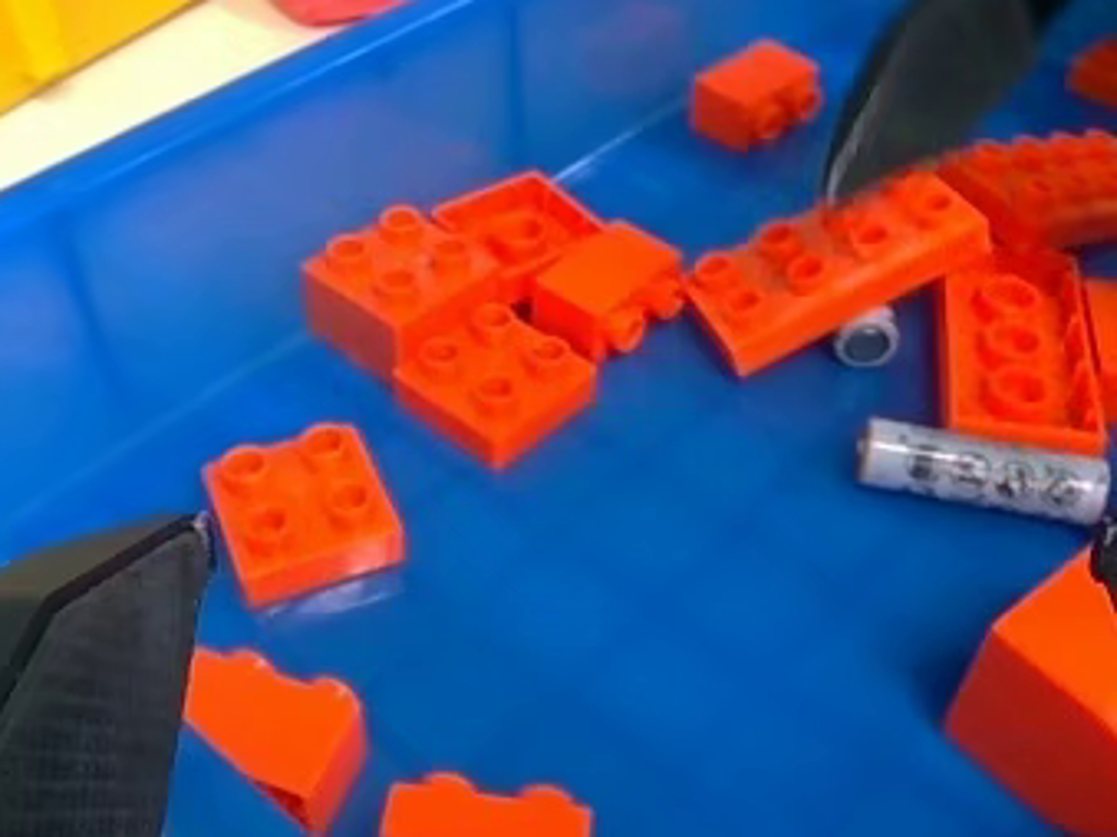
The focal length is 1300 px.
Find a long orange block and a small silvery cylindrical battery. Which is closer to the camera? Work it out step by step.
Long orange block: at (812, 271), depth ≈ 27.7 cm
Small silvery cylindrical battery: at (907, 456), depth ≈ 24.8 cm
Compare the depths: 24.8 < 27.7
Closer: small silvery cylindrical battery
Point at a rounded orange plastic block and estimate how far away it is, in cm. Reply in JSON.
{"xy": [308, 519], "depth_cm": 23.8}
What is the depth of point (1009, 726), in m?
0.205
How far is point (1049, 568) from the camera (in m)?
0.244
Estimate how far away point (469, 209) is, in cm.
29.7
